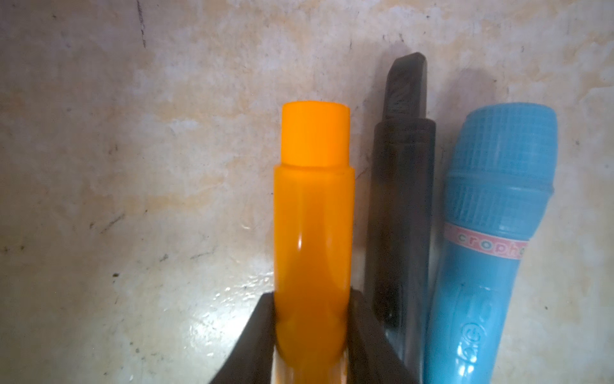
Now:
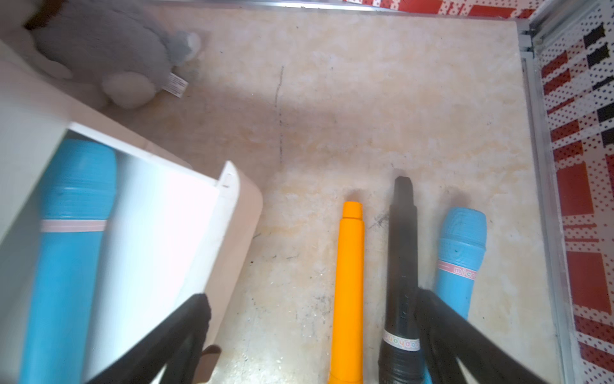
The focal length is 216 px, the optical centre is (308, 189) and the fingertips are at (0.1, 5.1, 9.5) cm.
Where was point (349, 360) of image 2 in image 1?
out of view
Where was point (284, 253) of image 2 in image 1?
[183, 248]
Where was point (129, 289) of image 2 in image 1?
out of view
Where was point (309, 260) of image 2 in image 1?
[238, 256]
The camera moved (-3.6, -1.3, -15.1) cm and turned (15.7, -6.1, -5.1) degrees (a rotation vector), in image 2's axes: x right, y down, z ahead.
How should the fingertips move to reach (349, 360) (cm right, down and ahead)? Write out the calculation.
Match in image 1: out of view, so can't triangulate
Depth by eye ≈ 21.9 cm
Right of the camera ≈ 4.2 cm
Down from the camera ≈ 16.3 cm
Offset = (right, down, depth) - fingertips = (4.2, 16.3, 21.9) - (0.1, 5.1, 9.5) = (4.1, 11.2, 12.4) cm
Between the fingers? no
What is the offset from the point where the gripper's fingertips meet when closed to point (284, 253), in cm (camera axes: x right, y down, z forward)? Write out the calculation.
Match in image 1: (183, 248)
Lens distortion: small
Without the rotation = (183, 248) rotated by (-15.7, 6.1, 5.1) degrees = (193, 301)
Shift in x = 193 - 284 = -91 px
Pixels from centre = 193 - 308 = -115 px
Depth = (focal length · move right - pixels from centre · move ahead) / shift = (216 · (-3.6) - (-115) · (-15.1)) / (-91) = (-777.6 - 1736.5) / (-91) = -2514.1 / (-91) = 27.6 cm
Right of the camera ≈ -3.1 cm
Down from the camera ≈ 7.6 cm
Offset = (right, down, depth) - fingertips = (-3.1, 7.6, 27.6) - (0.1, 5.1, 9.5) = (-3.2, 2.5, 18.1) cm
Between the fingers? no
